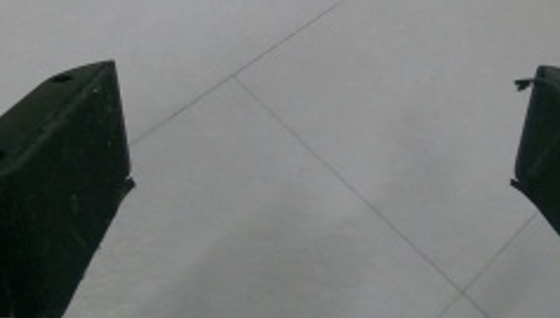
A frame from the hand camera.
Let me know whether the surface at (212, 316) is farther from the camera than 30 cm.
Answer:
no
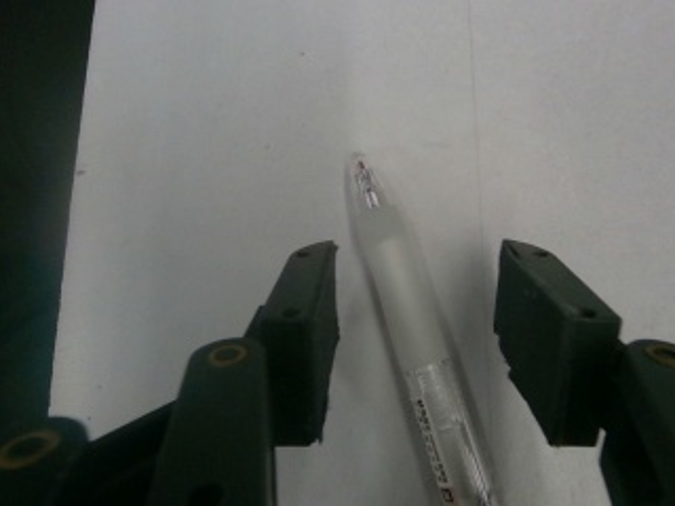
Let me know whether the surface at (95, 275) is farther from the camera than 7 cm.
Answer:
yes
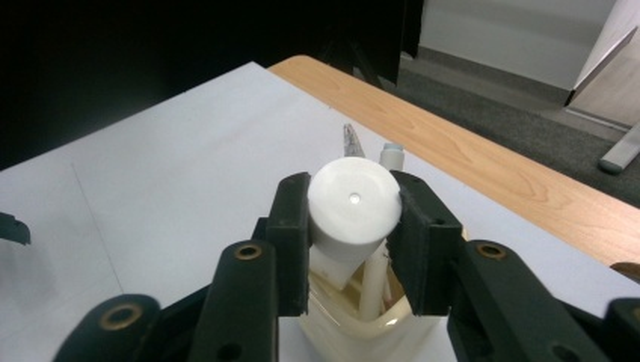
Let me know whether the surface at (384, 139) is farther from the camera than 28 cm.
Answer:
yes
